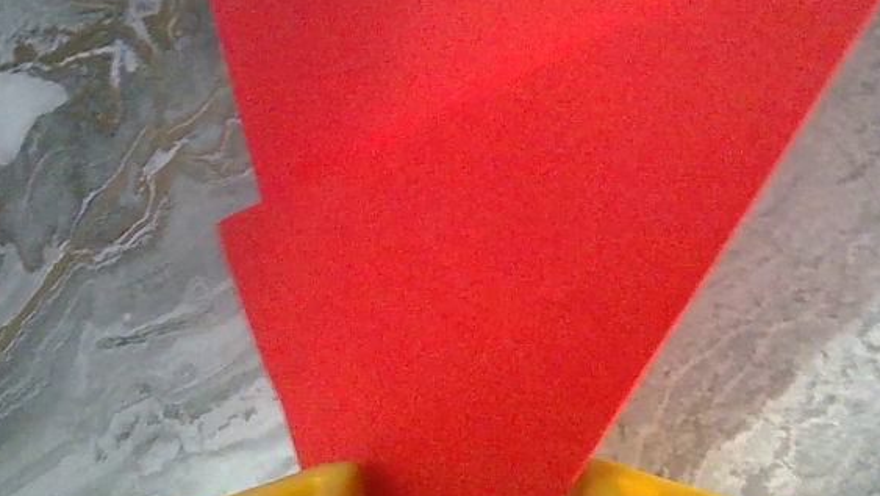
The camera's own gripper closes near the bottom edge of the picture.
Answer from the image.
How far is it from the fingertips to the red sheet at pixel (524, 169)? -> ~2.0 inches
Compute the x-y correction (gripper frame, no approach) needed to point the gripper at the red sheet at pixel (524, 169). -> 0.4 inches right and 1.7 inches up
